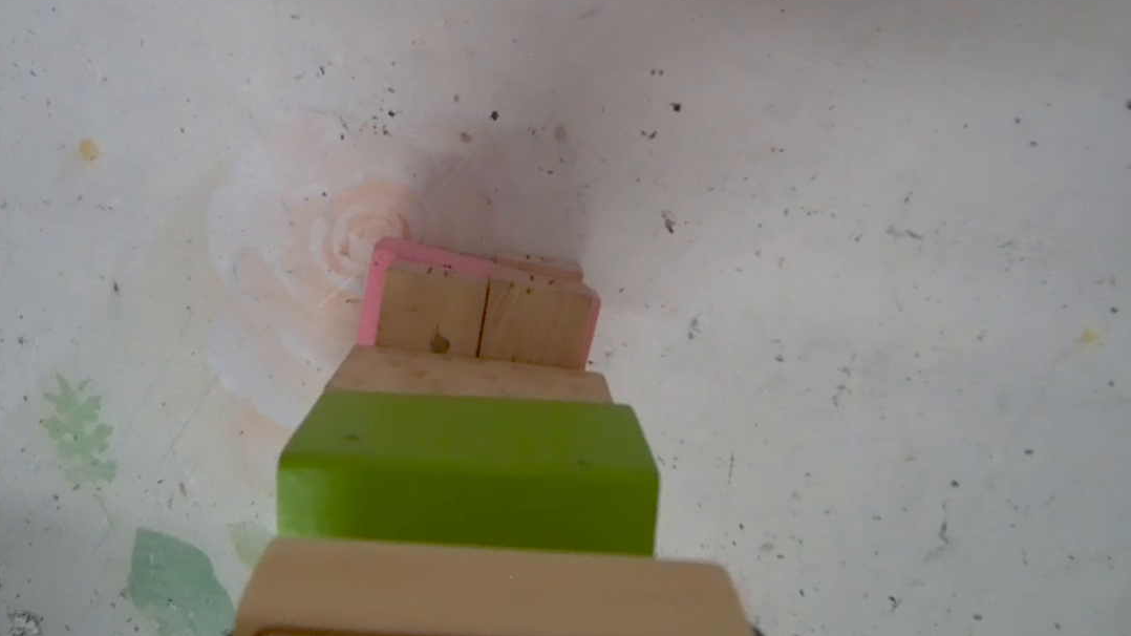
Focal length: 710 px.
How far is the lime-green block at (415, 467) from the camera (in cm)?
11.0
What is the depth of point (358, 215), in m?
0.209
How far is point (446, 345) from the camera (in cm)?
16.8
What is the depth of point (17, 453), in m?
0.226
